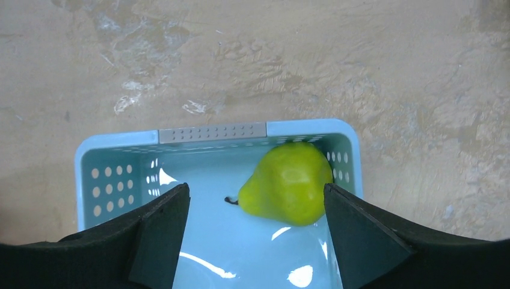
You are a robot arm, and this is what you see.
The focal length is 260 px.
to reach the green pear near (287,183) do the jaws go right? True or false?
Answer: true
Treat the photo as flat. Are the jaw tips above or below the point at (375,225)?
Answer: above
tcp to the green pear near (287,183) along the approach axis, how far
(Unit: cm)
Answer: approximately 3.7 centimetres
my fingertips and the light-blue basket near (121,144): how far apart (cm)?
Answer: approximately 11.2 centimetres
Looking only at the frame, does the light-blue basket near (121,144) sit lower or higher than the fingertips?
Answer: higher
